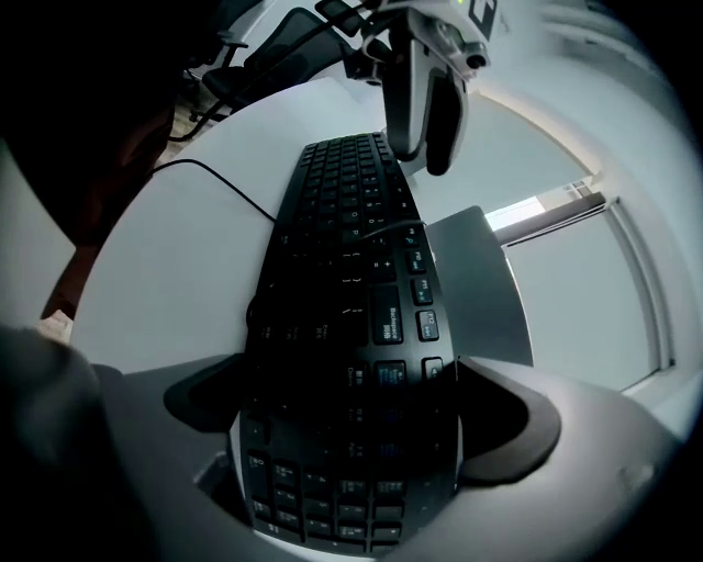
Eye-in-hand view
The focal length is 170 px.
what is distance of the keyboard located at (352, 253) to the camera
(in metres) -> 0.116 m
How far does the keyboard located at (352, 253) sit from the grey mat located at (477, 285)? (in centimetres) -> 42.8 cm
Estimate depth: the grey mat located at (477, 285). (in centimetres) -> 37.8 cm
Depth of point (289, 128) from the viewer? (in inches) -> 6.9 in
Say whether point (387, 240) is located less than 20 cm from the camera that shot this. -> yep
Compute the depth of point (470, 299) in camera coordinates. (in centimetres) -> 38.0 cm
